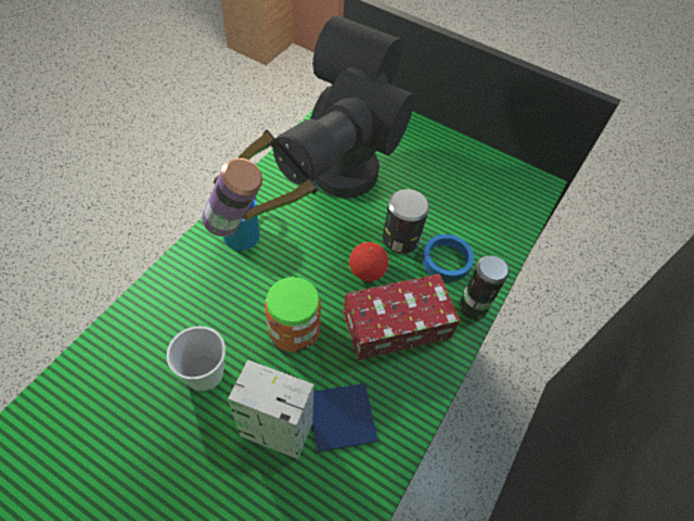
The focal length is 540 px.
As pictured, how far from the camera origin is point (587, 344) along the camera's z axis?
1536 millimetres

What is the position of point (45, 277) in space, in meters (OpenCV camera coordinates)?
(-1.074, 0.060, 1.923)

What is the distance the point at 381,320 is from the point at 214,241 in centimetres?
36.8

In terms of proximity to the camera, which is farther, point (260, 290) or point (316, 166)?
point (260, 290)

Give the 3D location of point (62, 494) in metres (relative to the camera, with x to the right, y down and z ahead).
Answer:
(-0.404, 0.332, 0.768)

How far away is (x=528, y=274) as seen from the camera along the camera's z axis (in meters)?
2.07

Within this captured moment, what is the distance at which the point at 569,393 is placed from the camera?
143.0cm

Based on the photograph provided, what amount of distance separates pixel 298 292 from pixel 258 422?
0.704 ft

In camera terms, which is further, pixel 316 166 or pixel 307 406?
pixel 316 166

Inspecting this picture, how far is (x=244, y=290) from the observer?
0.97 meters

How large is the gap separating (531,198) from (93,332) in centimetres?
88.9

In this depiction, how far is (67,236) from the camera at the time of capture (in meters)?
2.03

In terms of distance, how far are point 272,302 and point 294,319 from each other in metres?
0.05

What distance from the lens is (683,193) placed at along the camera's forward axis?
2.36 metres

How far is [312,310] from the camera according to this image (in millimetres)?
839

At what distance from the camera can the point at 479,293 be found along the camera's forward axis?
2.943 feet

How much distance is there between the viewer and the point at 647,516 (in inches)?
27.26

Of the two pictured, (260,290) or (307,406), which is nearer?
(307,406)

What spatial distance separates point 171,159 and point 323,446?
176.9cm

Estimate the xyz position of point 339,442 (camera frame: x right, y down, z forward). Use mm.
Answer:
(-11, 279, 828)

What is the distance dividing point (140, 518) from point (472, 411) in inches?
47.89

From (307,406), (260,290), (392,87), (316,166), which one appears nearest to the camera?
(307,406)

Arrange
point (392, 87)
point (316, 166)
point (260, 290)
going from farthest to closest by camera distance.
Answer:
point (260, 290), point (392, 87), point (316, 166)
